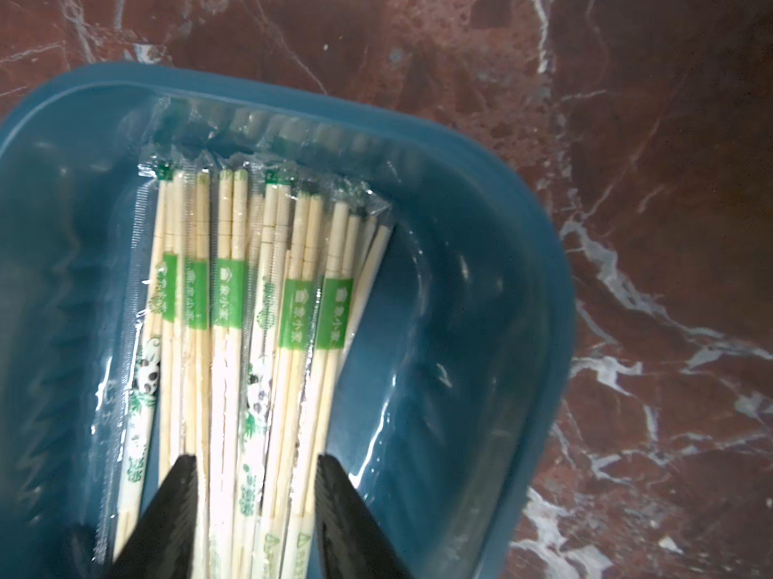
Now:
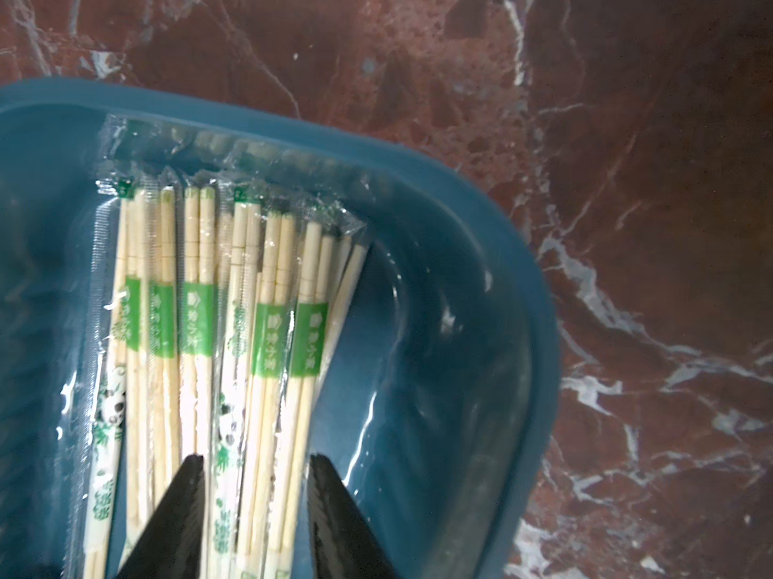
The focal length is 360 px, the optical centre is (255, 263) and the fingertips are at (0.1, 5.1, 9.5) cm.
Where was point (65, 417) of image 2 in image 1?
[103, 385]
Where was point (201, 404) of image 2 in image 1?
[231, 373]
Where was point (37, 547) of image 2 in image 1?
[74, 506]
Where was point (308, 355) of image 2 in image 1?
[334, 328]
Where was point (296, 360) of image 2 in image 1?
[321, 333]
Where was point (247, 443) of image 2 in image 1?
[273, 412]
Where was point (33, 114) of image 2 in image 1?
[90, 97]
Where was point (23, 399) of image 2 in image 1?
[65, 366]
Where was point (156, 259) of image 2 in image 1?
[192, 236]
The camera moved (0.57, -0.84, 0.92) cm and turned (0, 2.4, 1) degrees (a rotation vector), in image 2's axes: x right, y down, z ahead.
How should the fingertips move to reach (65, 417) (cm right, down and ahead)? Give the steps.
In image 1: (103, 385)
Lens distortion: small
Corrected for the turn = (103, 385) rotated by (0, -2.4, -1) degrees = (87, 390)
Shift in y = 390 - 417 = -27 px
Pixels from centre = 390 - 263 = 127 px
Depth = (focal length · move down - pixels from centre · move ahead) / shift = (360 · (-0.84) - 127 · 0.92) / (-27) = (-302.4 - 116.84) / (-27) = -419.24 / (-27) = 15.5 cm
Right of the camera ≈ -8.2 cm
Down from the camera ≈ 6.2 cm
From the fingertips = (right, down, depth) - fingertips = (-8.2, 6.2, 15.5) - (0.1, 5.1, 9.5) = (-8.3, 1.1, 6.0) cm
Would closing now pinch that exact spot? no
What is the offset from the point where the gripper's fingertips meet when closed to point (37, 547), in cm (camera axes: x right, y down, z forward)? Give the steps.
In image 1: (74, 506)
Lens distortion: small
Corrected for the turn = (74, 506) rotated by (0, -2.4, -1) degrees = (59, 515)
Shift in y = 515 - 547 = -32 px
Pixels from centre = 515 - 263 = 252 px
Depth = (focal length · move down - pixels from centre · move ahead) / shift = (360 · (-0.84) - 252 · 0.92) / (-32) = (-302.4 - 231.84) / (-32) = -534.24 / (-32) = 16.7 cm
Right of the camera ≈ -10.1 cm
Down from the camera ≈ 12.3 cm
From the fingertips = (right, down, depth) - fingertips = (-10.1, 12.3, 16.7) - (0.1, 5.1, 9.5) = (-10.2, 7.2, 7.2) cm
Would closing now pinch that exact spot? no
